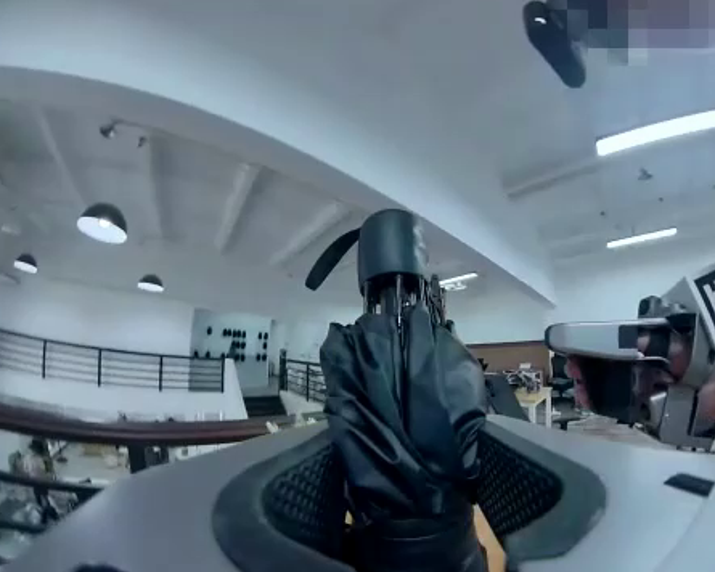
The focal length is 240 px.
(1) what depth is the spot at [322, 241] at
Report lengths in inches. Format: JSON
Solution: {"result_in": 224.6}
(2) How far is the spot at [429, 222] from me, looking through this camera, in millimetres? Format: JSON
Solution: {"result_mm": 1770}
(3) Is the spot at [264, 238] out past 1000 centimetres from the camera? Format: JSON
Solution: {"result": false}
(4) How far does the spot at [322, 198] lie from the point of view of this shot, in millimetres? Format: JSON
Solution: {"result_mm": 4204}
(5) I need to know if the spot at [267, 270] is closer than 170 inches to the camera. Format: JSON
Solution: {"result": false}
